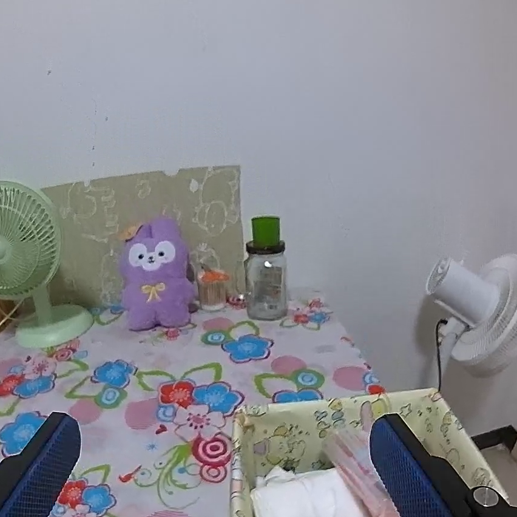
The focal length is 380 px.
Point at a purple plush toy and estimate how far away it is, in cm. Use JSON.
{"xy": [158, 293], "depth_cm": 67.6}
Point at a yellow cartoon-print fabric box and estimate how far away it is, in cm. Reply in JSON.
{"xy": [286, 435], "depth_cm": 32.2}
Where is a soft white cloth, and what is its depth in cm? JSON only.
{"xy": [306, 512], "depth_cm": 23.7}
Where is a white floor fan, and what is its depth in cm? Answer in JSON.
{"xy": [494, 306], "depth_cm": 63.7}
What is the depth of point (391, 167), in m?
0.72
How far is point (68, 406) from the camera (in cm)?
48.5
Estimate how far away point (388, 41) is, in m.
0.60
